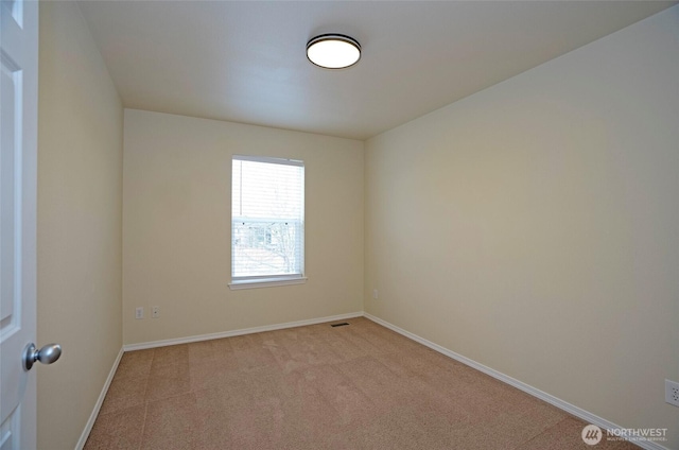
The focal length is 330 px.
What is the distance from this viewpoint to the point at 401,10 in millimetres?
1892

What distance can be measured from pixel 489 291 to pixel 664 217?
131 centimetres

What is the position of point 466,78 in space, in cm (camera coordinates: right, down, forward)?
(104, -121, 272)

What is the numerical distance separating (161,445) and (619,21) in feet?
12.1

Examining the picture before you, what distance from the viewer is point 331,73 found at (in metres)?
2.65

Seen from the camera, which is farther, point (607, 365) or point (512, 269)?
point (512, 269)

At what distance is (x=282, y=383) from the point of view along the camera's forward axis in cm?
271

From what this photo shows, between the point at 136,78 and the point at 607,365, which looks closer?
the point at 607,365

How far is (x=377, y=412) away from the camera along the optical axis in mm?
2301

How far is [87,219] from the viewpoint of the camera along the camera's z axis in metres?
2.07

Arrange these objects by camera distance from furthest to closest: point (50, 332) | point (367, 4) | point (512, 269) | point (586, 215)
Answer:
1. point (512, 269)
2. point (586, 215)
3. point (367, 4)
4. point (50, 332)

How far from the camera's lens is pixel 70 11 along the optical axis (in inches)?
68.0

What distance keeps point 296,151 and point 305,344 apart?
2.35 meters

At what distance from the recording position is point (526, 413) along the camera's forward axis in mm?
2283

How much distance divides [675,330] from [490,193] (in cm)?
147

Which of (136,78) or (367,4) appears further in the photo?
(136,78)

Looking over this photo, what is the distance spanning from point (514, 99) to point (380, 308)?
112 inches

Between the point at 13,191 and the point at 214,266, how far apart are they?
311cm

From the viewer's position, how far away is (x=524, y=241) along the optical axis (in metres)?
2.62

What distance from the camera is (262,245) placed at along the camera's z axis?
412cm

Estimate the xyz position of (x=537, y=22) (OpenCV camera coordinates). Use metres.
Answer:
(1.19, -1.22, 1.99)

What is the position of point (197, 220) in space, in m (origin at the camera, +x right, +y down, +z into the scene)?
(-1.60, -0.05, 3.73)

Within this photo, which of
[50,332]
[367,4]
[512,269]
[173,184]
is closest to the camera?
[50,332]
